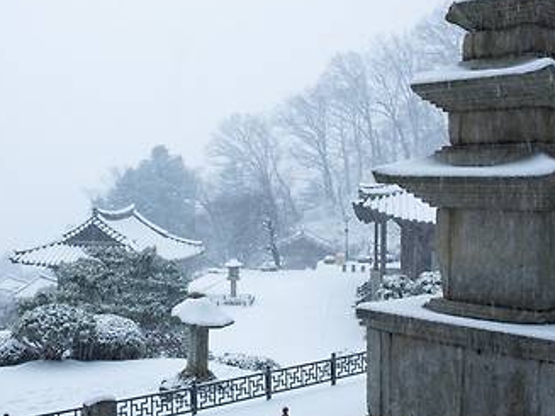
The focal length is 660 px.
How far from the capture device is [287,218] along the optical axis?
70003 millimetres

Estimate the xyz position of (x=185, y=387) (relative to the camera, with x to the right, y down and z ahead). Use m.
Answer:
(-1.97, 3.80, 14.29)

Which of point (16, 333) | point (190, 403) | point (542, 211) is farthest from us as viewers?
point (16, 333)

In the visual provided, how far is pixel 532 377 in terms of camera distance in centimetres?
890

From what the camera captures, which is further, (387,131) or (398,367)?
(387,131)

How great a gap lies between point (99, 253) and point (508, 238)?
20494mm

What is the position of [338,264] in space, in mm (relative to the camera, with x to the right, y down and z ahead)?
(4616, 4247, 52114)

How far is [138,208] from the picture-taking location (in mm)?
64268

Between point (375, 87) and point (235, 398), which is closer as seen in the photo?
point (235, 398)

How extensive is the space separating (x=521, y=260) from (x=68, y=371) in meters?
13.8

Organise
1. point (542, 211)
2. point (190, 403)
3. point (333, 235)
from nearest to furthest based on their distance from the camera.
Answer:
point (542, 211)
point (190, 403)
point (333, 235)

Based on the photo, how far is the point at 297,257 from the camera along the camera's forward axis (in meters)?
59.3

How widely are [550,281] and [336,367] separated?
9.01m

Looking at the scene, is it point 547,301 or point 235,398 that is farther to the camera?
point 235,398

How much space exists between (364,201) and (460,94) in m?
20.4

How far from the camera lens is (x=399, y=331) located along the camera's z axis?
10302 millimetres

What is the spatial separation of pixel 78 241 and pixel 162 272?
38.7 ft

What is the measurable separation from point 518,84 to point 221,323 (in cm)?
922

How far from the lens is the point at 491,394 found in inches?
368

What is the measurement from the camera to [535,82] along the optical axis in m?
9.08

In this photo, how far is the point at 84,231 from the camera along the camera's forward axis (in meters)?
37.6

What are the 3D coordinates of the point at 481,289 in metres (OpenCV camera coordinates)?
(2.92, 1.16, 9.97)

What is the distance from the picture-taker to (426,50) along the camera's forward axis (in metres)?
67.0
